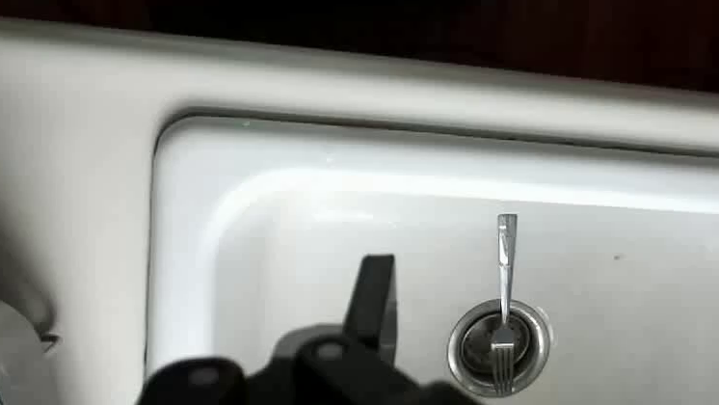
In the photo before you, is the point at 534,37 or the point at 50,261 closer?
the point at 50,261

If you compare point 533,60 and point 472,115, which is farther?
point 533,60

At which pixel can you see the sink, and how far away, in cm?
(295, 145), 50.7 cm

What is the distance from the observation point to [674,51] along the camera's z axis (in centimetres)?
143.1

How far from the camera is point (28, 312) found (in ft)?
1.735

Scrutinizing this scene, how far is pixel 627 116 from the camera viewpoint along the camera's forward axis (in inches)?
20.63

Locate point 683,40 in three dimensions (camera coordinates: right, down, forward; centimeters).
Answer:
(68.8, -34.4, 142.7)

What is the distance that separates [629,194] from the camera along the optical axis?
0.523m

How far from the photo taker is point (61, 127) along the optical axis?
1.673ft

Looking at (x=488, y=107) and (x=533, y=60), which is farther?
(x=533, y=60)

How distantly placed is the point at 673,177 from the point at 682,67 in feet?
3.468

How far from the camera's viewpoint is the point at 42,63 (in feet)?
1.649

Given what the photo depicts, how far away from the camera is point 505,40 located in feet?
4.628

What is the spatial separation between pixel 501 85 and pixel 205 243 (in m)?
0.243

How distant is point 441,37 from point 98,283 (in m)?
1.015

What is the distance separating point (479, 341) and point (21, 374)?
45.2 centimetres

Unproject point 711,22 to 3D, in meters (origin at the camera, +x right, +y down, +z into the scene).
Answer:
(0.748, -0.384, 1.422)

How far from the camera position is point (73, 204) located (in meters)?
0.519
